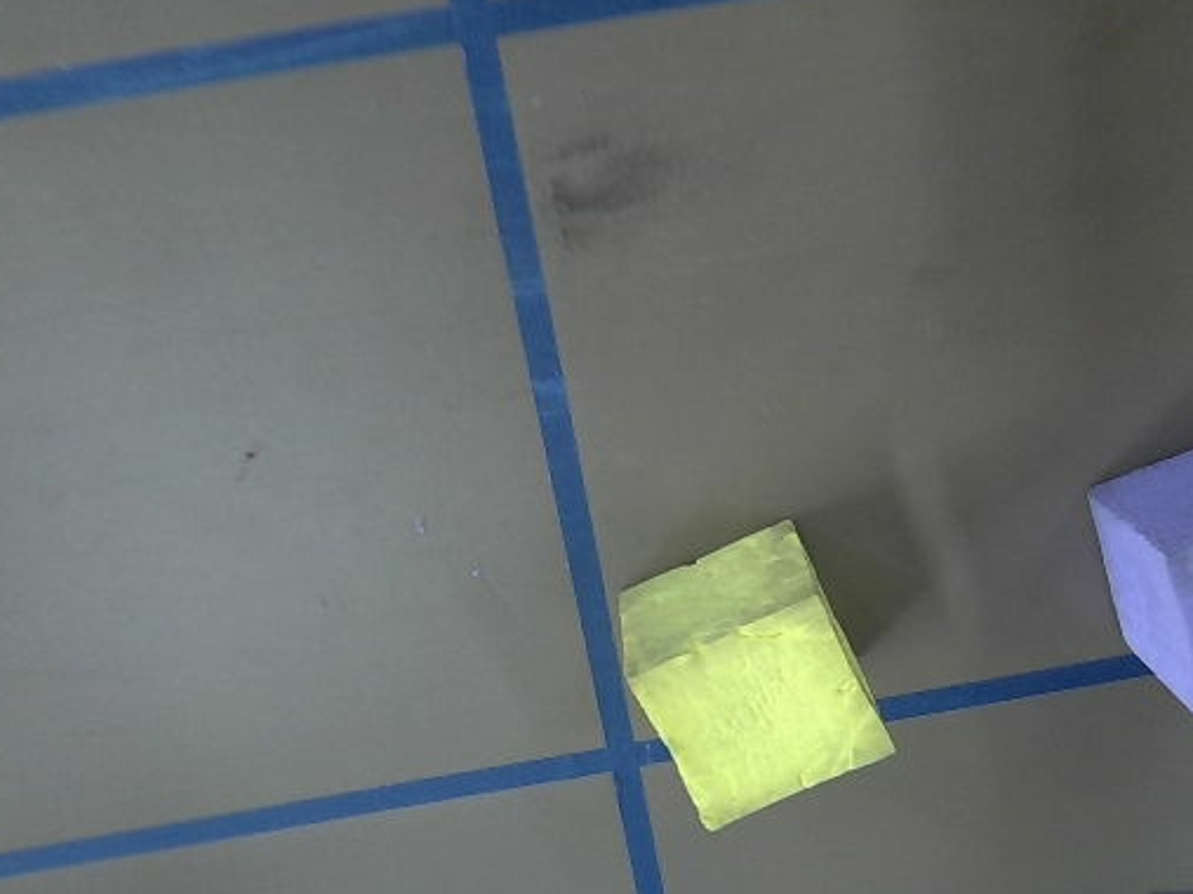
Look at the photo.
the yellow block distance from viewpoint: 12.2 inches
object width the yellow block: 2.4 inches
